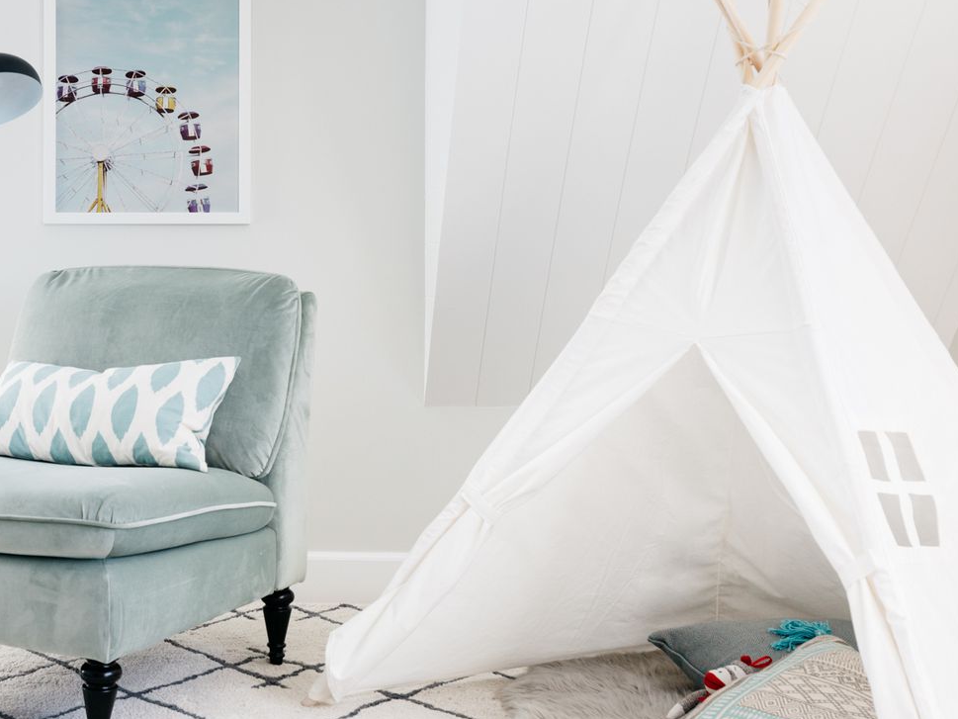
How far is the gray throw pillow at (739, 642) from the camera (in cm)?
208.0
